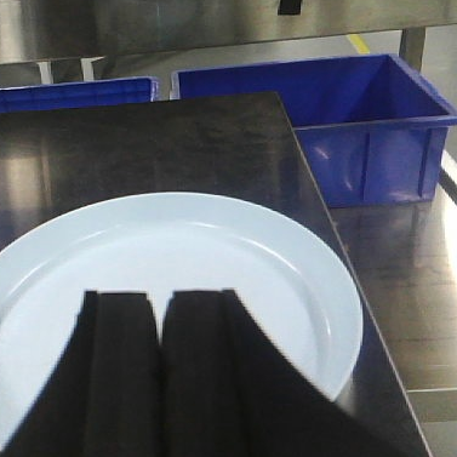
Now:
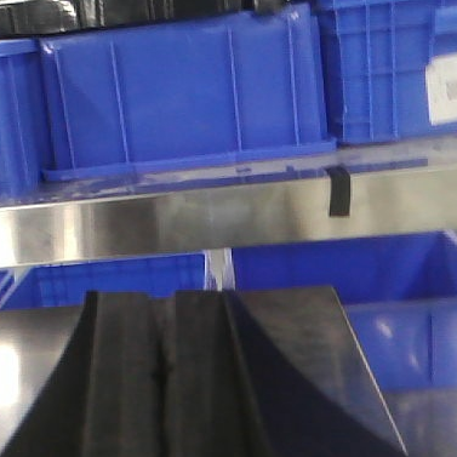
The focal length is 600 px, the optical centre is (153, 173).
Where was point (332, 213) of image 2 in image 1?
[282, 11]
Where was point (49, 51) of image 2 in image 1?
out of view
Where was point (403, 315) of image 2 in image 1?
[341, 138]
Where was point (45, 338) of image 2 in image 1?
out of view
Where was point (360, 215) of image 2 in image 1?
[311, 13]
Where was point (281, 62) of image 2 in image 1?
out of view
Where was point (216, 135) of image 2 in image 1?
out of view
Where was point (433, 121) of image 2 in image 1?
out of view
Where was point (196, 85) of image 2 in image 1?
out of view
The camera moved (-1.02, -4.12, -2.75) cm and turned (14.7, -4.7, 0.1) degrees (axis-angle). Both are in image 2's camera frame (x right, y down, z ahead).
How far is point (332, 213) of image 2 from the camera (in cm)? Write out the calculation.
In image 1: (282, 11)
Lens distortion: small
Corrected for the turn = (282, 11) rotated by (-14.7, 4.7, -0.1) degrees = (329, 167)
Parallax in y = 167 - 213 = -46 px
Pixels from centre = 167 - 173 = -6 px
Depth = (focal length × move down - pixels from centre × move ahead) / parallax = (600 × (-4.12) - (-6) × (-2.75)) / (-46) = (-2472 - 16.5) / (-46) = -2488.5 / (-46) = 54.1 cm
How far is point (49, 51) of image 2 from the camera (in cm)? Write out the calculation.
In image 1: out of view, so can't triangulate
Estimated depth ≈ 69.3 cm
